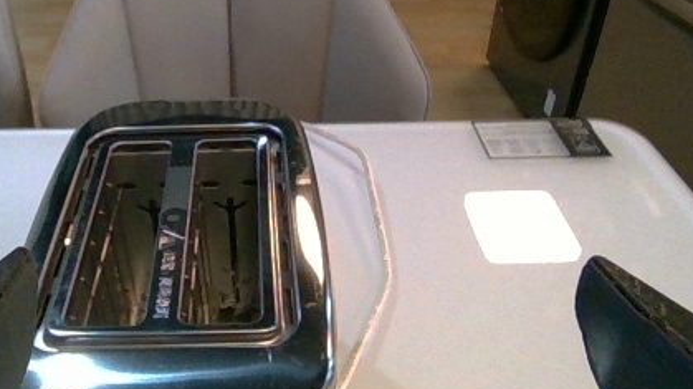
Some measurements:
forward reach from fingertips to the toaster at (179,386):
10 cm
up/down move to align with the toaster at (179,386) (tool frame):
15 cm down
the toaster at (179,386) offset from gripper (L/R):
4 cm left
